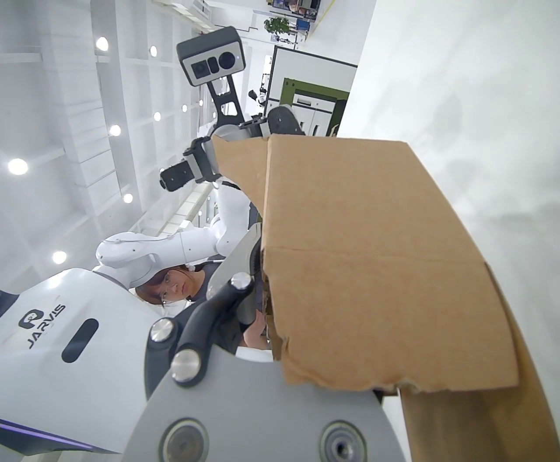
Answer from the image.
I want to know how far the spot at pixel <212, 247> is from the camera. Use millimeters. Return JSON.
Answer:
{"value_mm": 517}
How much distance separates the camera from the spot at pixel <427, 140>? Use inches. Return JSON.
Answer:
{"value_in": 9.6}
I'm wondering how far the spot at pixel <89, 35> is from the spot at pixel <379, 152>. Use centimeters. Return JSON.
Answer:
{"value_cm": 510.3}
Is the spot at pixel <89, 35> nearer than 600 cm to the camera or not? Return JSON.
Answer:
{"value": true}
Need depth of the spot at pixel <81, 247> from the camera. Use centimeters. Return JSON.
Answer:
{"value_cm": 362.7}
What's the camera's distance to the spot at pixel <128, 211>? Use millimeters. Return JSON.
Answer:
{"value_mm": 4418}
